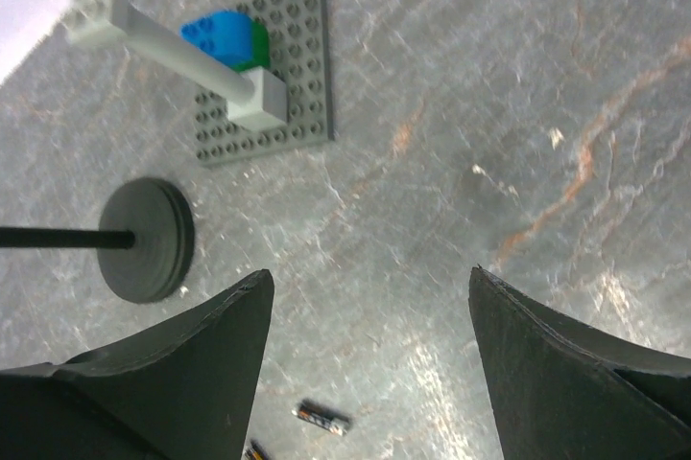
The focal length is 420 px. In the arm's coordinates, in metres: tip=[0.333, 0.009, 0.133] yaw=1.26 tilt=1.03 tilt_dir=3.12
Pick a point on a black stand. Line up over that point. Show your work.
Black stand: pixel (142, 240)
Going straight down, the gripper lands at: (455, 272)
Gap right in the image ≈ -0.269 m
Gap up in the image ≈ 0.026 m
Image right, in the arm's axes = (cos(yaw), sin(yaw)) = (cos(1.26), sin(1.26)) = (0.306, 0.952)
Image up, in the arm's axes = (-sin(yaw), cos(yaw)) = (-0.952, 0.306)
Move = gap right × image right + gap up × image up = -0.269 × (0.306, 0.952) + 0.026 × (-0.952, 0.306) = (-0.107, -0.248) m
New position = tip + move = (0.333, 0.009) + (-0.107, -0.248) = (0.226, -0.239) m
Length of the move = √((-0.107)² + (-0.248)²) = 0.270 m
Already lined up (within 0.02 m)? 0.270 ≥ 0.02, so no
